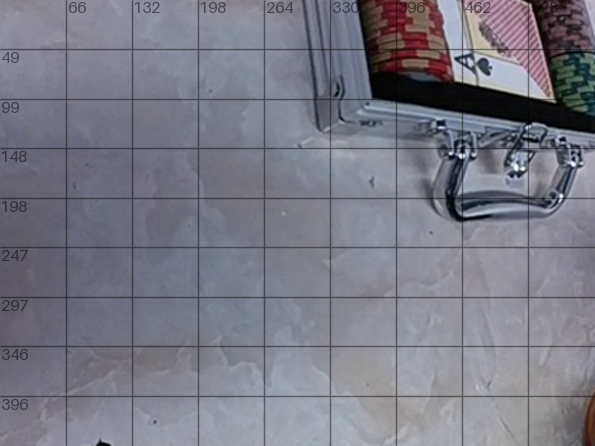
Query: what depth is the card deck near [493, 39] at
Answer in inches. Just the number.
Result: 10.4
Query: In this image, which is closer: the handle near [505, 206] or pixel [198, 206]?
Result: pixel [198, 206]
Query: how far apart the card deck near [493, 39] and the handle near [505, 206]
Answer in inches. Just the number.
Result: 3.4
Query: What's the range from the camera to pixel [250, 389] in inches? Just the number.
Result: 7.7
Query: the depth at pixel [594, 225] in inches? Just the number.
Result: 13.1
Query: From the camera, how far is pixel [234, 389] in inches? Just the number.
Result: 7.6
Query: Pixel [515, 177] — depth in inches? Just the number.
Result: 10.5
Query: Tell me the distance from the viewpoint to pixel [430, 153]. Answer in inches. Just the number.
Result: 10.3
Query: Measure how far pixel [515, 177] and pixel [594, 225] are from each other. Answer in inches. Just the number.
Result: 4.3
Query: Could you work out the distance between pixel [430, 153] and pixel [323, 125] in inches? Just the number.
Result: 2.4
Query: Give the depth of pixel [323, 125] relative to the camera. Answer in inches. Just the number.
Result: 9.0
